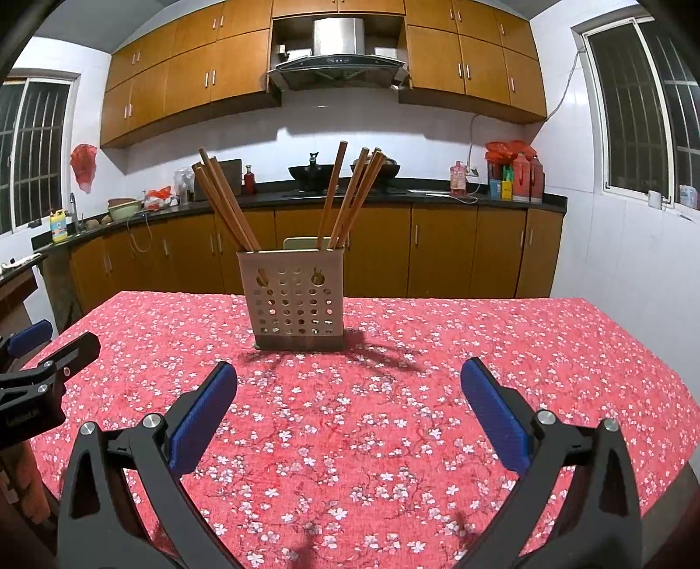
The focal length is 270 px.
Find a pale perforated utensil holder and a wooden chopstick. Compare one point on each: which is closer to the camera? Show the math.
Pale perforated utensil holder: pixel (292, 291), depth: about 33.5 cm
Wooden chopstick: pixel (361, 168), depth: about 25.6 cm
Compare the depths: 25.6 < 33.5
Closer to the camera: wooden chopstick
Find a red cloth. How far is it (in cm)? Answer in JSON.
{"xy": [358, 457], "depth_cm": 20.8}
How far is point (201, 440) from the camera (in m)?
0.072
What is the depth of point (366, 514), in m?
0.153
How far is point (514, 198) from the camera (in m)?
1.657
